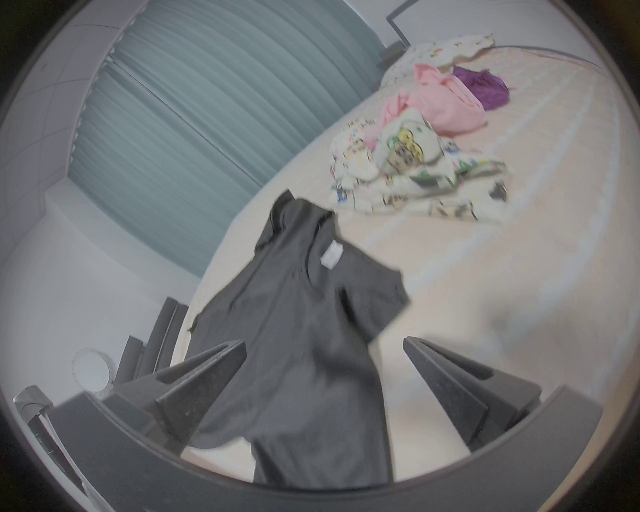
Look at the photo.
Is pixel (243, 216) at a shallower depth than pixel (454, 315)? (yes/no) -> no
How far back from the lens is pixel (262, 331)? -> roughly 0.225 m
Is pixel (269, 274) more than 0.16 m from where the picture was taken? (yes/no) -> yes
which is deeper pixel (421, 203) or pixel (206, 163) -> pixel (206, 163)
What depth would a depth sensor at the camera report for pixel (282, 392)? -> roughly 0.147 m
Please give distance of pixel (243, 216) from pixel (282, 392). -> roughly 1.107 m
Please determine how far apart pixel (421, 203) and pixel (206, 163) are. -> roughly 1.796 m
